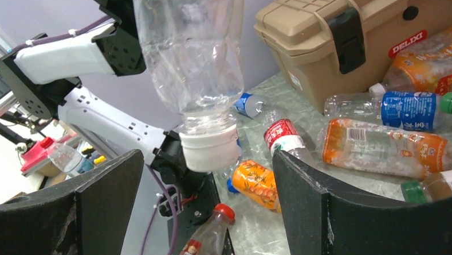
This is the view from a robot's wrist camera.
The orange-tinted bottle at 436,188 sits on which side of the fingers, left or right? right
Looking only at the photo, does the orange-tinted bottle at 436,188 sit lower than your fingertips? yes
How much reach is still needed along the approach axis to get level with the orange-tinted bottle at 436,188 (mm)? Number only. 54
